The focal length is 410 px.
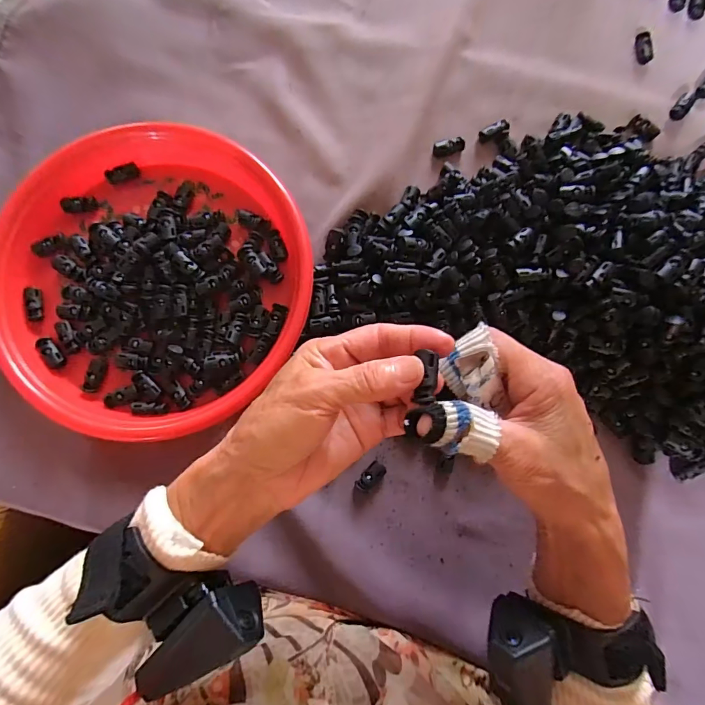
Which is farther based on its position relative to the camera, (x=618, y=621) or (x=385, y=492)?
(x=385, y=492)

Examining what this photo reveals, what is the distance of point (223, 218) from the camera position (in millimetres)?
354

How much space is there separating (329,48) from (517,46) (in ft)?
0.594

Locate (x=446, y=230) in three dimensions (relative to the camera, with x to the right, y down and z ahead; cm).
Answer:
(7.6, -10.0, 33.1)

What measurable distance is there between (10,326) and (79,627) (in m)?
0.244

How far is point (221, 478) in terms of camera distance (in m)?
0.207

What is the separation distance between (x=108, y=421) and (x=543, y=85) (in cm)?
48.7

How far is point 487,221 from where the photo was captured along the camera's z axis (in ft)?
1.085

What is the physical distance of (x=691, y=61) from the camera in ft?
1.287

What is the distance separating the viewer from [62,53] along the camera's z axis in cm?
36.2

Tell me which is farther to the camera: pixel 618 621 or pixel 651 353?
pixel 651 353

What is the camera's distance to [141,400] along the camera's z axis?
0.327 metres

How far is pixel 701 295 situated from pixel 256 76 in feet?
1.364

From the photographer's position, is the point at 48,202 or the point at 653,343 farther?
the point at 48,202

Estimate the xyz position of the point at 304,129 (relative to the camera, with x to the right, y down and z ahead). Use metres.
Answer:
(-0.044, -0.205, 0.373)

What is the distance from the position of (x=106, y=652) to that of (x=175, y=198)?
0.326 meters

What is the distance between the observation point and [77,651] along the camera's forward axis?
0.671 ft

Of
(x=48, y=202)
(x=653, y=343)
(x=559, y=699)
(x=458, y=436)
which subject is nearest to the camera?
(x=458, y=436)

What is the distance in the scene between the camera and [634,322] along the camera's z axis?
30.8cm

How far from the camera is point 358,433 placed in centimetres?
23.6

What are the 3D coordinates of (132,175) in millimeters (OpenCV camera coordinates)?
(-195, -156, 360)

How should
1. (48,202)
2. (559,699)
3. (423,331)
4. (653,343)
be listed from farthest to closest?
(48,202) > (653,343) > (559,699) > (423,331)

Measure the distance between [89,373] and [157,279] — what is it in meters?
0.095
